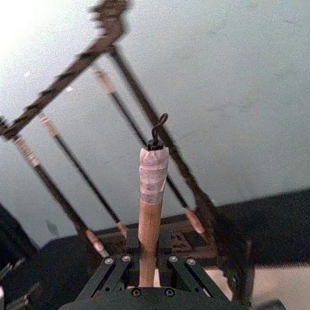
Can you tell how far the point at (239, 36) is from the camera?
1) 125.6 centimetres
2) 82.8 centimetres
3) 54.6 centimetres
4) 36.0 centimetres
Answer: 4) 36.0 centimetres
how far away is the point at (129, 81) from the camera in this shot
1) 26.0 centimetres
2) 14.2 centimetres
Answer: 1) 26.0 centimetres
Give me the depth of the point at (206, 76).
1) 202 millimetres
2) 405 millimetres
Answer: 2) 405 millimetres
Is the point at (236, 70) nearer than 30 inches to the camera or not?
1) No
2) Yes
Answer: 2) Yes
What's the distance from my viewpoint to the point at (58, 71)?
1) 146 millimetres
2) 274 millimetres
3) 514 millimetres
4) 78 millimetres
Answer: 3) 514 millimetres
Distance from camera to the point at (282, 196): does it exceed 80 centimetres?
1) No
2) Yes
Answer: 1) No
